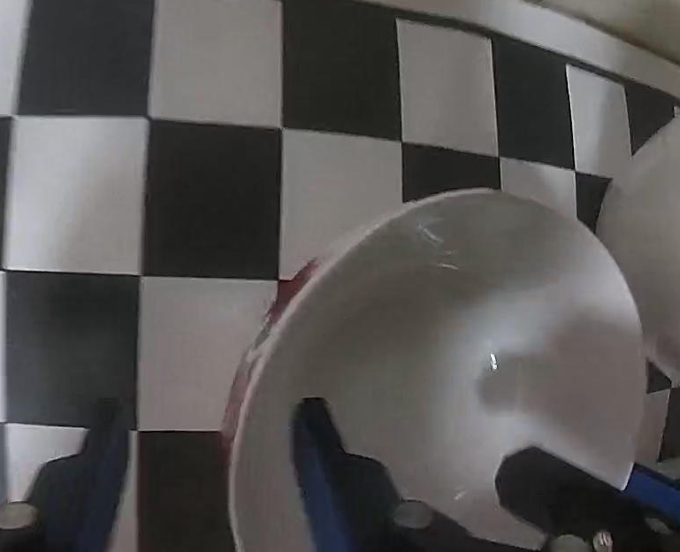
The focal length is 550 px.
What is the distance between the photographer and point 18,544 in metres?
0.065

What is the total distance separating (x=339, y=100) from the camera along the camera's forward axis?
140mm

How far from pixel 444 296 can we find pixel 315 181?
0.153ft

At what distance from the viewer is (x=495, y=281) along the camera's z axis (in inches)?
5.74

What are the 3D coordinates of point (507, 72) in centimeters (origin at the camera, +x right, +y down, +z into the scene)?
(5.7, -6.4, 16.1)

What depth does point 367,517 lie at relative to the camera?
0.082 m

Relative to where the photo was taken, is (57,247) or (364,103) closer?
(57,247)

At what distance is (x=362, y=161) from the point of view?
14.3 centimetres

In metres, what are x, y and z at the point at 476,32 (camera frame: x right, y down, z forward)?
(0.047, -0.076, 0.157)

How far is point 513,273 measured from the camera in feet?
0.468

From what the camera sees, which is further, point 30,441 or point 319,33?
point 319,33

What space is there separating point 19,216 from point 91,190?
0.019 m

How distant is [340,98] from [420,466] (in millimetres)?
104

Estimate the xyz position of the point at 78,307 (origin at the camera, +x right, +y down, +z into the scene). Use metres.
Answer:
(-0.062, 0.008, 0.117)

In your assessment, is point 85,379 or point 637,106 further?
point 637,106

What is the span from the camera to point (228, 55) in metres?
0.128

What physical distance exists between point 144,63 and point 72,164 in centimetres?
3.2

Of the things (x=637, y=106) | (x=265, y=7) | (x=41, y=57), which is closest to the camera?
(x=41, y=57)

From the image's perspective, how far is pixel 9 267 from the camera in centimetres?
11.1

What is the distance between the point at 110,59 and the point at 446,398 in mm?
128

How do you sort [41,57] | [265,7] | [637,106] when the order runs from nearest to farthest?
1. [41,57]
2. [265,7]
3. [637,106]

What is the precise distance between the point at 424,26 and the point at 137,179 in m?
0.096

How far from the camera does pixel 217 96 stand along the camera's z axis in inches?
5.03
